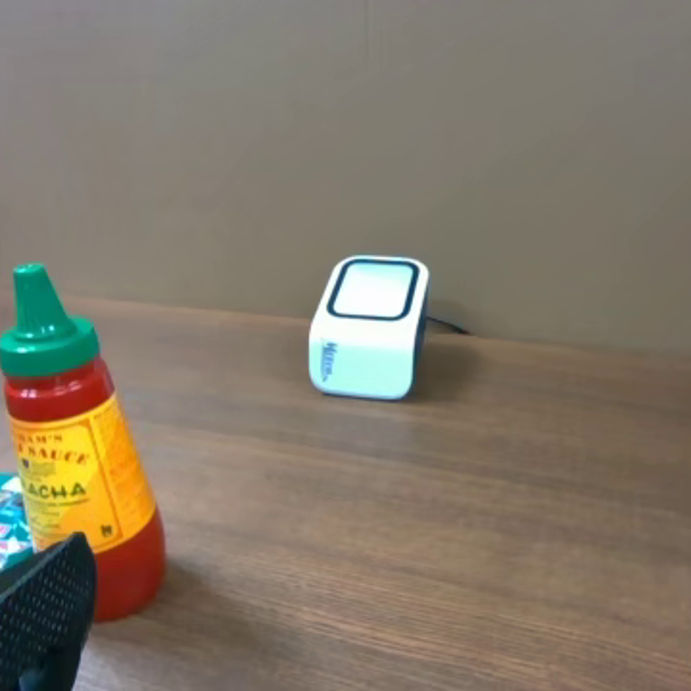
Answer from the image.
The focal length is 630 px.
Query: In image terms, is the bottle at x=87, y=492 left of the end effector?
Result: yes
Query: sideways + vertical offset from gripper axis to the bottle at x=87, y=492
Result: 0.142 m left, then 0.109 m down.
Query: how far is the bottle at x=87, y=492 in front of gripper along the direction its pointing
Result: 0.157 m forward.
